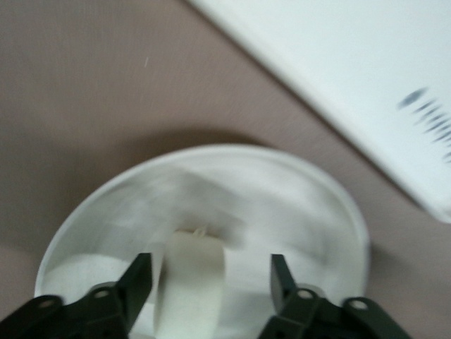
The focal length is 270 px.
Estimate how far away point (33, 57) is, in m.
0.120
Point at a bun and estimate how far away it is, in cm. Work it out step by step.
Position in the image: (190, 282)
Opposite edges: (159, 284), (222, 290)
Apparent size = sqrt((222 - 159)^2 + (290 - 284)^2) = 63 px
Real size: about 3.3 cm
Distance from the camera = focal length * real size / apparent size = 270 * 3.3 / 63 = 14.1 cm
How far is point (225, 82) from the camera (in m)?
0.140
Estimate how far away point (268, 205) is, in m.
0.170
